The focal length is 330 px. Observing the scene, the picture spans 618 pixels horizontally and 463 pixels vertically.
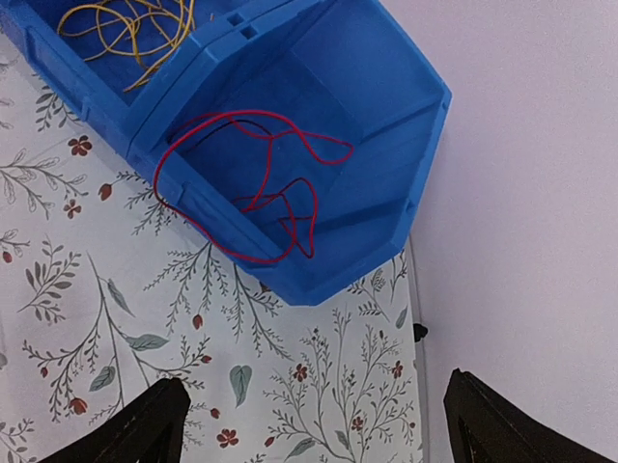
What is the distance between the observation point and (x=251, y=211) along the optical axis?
0.843ft

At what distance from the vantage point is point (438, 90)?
28.2 centimetres

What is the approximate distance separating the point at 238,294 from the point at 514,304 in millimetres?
272

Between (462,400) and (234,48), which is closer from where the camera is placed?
(462,400)

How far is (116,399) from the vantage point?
0.168 metres

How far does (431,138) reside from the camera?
0.236m

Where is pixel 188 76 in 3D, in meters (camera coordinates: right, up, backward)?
(-0.059, 0.074, -0.141)

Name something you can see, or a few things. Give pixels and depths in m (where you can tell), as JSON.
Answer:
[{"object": "pale wall", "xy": [520, 194], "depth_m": 0.288}, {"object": "blue bin", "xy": [407, 116], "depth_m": 0.299}, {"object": "yellow cable", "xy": [125, 23]}]

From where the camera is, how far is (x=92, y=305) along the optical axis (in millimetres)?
174

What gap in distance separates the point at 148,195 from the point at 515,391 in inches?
15.51

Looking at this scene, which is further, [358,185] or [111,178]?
[358,185]

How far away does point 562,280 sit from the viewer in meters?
0.251

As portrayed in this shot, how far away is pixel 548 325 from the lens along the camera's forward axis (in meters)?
0.258

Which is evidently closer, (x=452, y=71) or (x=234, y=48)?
(x=234, y=48)

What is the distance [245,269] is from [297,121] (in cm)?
16.0

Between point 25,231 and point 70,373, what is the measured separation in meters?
0.095

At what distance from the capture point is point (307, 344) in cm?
26.5

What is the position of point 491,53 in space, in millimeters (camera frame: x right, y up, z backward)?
(207, 201, -301)
